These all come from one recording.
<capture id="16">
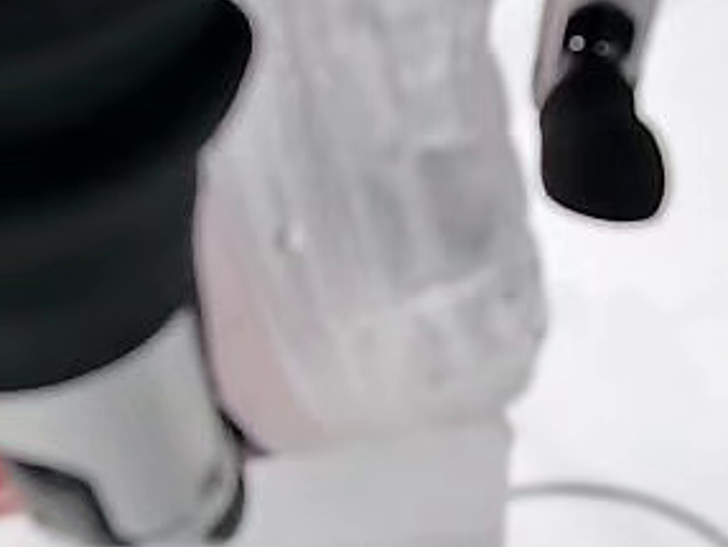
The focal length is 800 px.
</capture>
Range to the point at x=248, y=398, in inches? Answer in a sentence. The depth of the point at x=248, y=398 is 4.2 in.
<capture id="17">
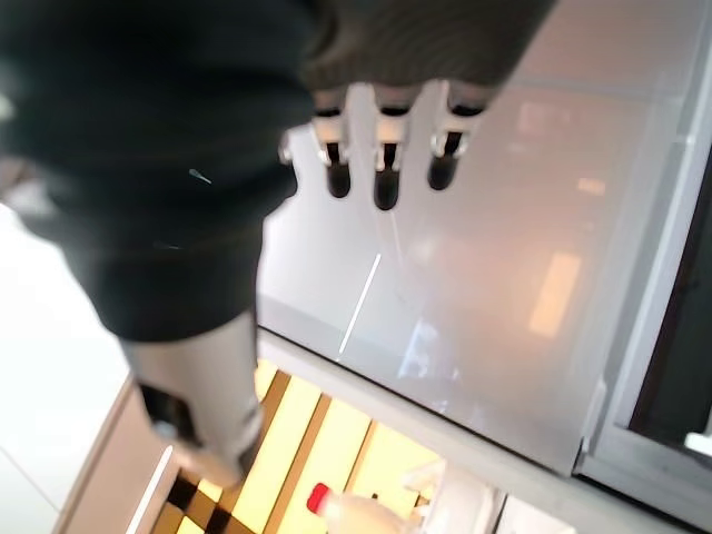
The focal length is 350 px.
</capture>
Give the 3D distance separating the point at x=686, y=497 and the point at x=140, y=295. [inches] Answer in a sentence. In the real scene, the point at x=686, y=497 and the point at x=140, y=295 are separated by 21.9 in, point to point.
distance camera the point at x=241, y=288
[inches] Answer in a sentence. As far as I can tell, the point at x=241, y=288 is 2.8 in from the camera.
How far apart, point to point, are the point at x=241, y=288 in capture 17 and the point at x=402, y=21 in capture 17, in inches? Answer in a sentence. Between the point at x=241, y=288 in capture 17 and the point at x=402, y=21 in capture 17, the distance is 2.2 in.
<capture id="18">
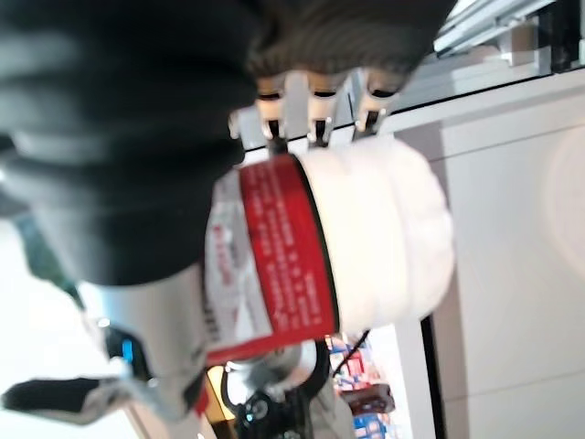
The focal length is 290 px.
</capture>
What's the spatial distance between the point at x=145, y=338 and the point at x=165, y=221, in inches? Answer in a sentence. A string stretched from the point at x=145, y=338 to the point at x=165, y=221 would measure 1.5 in.
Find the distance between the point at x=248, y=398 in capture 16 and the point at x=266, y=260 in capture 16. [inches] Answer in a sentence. The Euclidean distance from the point at x=248, y=398 in capture 16 to the point at x=266, y=260 in capture 16 measures 0.8 in.
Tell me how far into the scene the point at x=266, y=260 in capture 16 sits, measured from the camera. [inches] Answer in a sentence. The point at x=266, y=260 in capture 16 has a depth from the camera of 3.9 in.
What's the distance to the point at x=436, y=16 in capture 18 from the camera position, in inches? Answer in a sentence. The camera's distance to the point at x=436, y=16 in capture 18 comes out to 2.5 in.
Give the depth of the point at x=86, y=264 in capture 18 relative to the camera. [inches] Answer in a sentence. In camera coordinates, the point at x=86, y=264 in capture 18 has a depth of 2.5 in.
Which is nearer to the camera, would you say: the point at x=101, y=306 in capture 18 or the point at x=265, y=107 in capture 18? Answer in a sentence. Between the point at x=101, y=306 in capture 18 and the point at x=265, y=107 in capture 18, the one more in the foreground is the point at x=101, y=306 in capture 18.
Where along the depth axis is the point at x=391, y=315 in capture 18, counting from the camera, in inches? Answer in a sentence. In camera coordinates, the point at x=391, y=315 in capture 18 has a depth of 3.7 in.
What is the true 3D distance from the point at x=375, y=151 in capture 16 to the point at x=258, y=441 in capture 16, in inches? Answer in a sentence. The 3D distance between the point at x=375, y=151 in capture 16 and the point at x=258, y=441 in capture 16 comes to 1.7 in.
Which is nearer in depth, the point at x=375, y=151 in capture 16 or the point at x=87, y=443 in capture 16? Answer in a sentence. Between the point at x=87, y=443 in capture 16 and the point at x=375, y=151 in capture 16, the nearer to the camera turns out to be the point at x=87, y=443 in capture 16.
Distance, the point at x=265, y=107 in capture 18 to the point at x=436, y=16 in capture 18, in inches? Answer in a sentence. A string stretched from the point at x=265, y=107 in capture 18 to the point at x=436, y=16 in capture 18 would measure 4.0 in.
